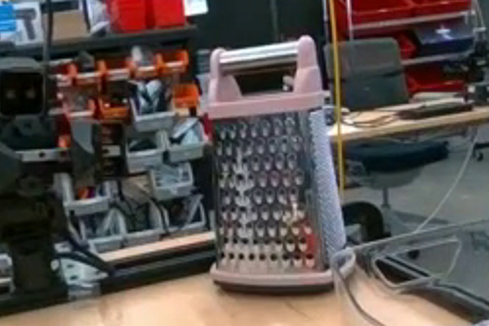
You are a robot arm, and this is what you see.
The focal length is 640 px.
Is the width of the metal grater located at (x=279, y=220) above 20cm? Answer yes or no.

no

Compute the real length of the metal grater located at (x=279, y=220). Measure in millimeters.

Probably 250mm.

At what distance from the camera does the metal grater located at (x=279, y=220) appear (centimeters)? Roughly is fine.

That's 66cm.

